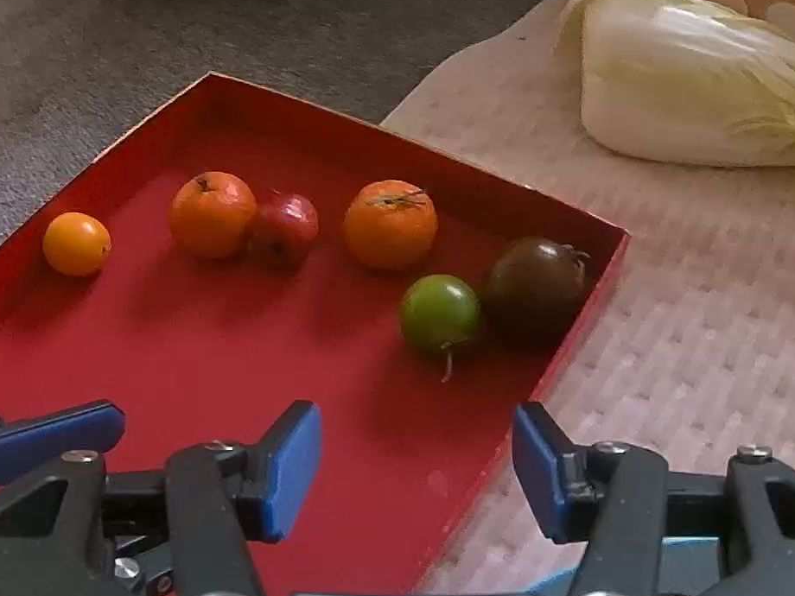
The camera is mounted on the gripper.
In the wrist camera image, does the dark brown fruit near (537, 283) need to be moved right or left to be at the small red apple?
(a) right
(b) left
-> b
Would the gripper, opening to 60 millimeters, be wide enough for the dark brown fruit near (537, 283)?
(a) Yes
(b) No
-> a
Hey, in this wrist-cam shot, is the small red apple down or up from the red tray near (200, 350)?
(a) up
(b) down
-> a
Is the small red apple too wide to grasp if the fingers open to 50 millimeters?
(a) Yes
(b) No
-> b
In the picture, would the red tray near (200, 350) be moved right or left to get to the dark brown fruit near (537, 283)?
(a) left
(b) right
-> b
